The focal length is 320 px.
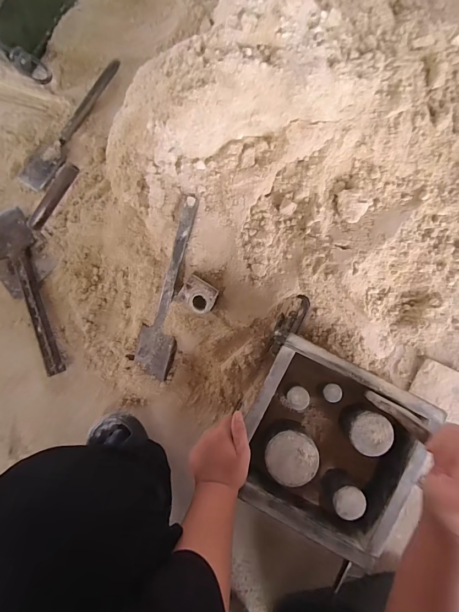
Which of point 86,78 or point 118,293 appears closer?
point 118,293

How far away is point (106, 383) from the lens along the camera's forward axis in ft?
1.94

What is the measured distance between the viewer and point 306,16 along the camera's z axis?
413mm

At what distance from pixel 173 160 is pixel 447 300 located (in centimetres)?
51.7

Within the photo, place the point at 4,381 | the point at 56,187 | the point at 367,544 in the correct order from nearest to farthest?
the point at 367,544 < the point at 56,187 < the point at 4,381

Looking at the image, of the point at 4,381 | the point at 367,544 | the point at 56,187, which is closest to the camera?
the point at 367,544

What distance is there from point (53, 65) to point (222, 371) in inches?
26.92

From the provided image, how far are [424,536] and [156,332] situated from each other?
43.8 cm

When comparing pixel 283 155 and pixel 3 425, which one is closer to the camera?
pixel 283 155

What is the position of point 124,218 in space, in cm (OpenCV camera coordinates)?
(-18.2, -15.2, 56.0)

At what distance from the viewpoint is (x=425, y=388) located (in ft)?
1.85

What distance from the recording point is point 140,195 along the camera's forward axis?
52.3 cm

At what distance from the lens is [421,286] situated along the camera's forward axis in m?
0.57

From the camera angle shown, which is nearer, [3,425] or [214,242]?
[214,242]

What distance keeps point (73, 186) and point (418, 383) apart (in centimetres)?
72.8

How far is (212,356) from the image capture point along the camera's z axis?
568 mm

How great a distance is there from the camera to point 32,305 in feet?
1.97

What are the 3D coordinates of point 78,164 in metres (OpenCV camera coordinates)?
(-0.296, -0.278, 0.634)

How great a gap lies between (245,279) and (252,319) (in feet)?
0.23

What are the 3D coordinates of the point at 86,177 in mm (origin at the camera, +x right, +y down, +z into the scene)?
(-277, -249, 627)

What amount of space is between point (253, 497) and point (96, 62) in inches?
33.32

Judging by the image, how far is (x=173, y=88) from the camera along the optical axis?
16.70 inches

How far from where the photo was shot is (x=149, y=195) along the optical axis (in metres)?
0.51
